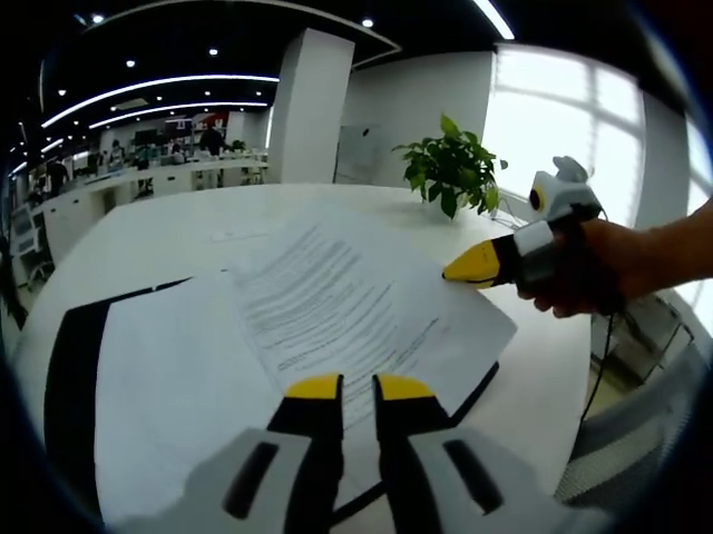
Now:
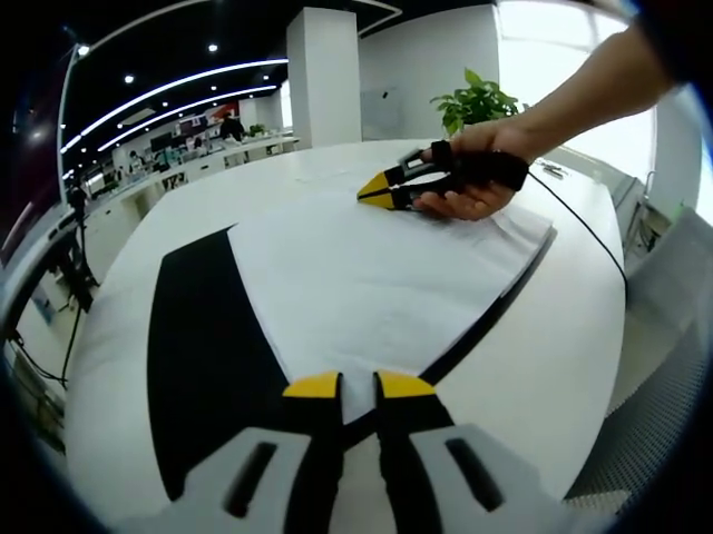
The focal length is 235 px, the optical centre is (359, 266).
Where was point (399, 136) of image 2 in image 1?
[369, 180]
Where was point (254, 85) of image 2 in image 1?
[246, 98]
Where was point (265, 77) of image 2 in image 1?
[258, 92]
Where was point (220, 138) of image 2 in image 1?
[199, 147]
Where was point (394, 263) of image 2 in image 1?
[204, 429]
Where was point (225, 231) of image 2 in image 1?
[108, 303]
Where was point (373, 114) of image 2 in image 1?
[350, 151]
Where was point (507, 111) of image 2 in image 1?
[481, 169]
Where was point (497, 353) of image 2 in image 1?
out of view
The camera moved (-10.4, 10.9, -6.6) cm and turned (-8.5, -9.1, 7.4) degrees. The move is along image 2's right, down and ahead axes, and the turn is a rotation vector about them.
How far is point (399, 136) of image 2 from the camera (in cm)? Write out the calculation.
Same point in image 1: (369, 180)
Lens distortion: too large to triangulate
Depth ≈ 295.9 cm
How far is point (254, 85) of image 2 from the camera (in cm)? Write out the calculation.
Same point in image 1: (246, 98)
Lens distortion: too large to triangulate
Depth ≈ 457.7 cm
